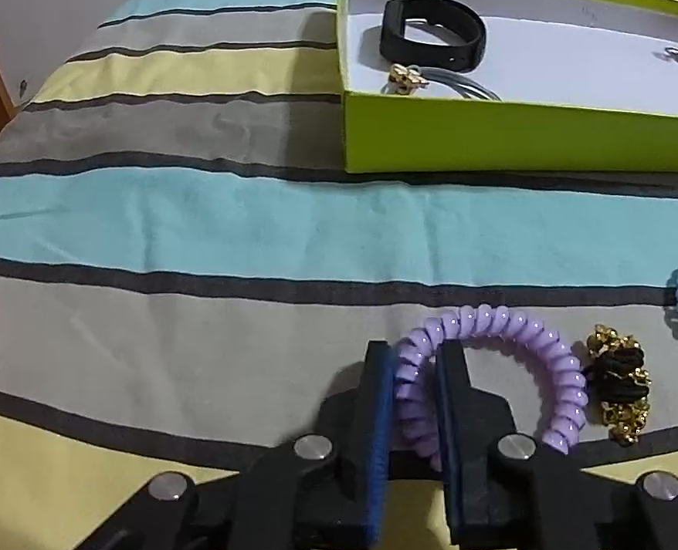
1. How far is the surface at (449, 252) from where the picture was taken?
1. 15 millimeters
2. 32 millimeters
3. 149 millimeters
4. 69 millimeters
3. 149 millimeters
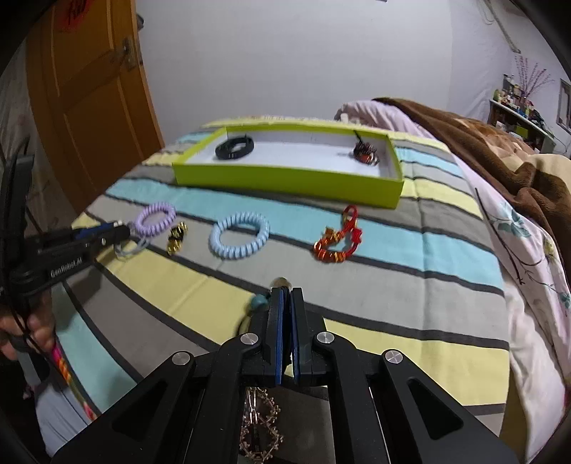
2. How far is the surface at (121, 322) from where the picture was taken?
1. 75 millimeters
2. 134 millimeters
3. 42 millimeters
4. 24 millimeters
2. 134 millimeters
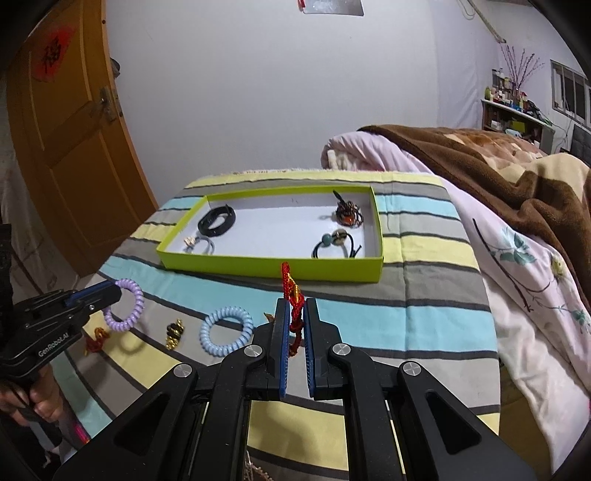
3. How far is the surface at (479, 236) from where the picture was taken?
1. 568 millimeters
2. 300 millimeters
2. 300 millimeters
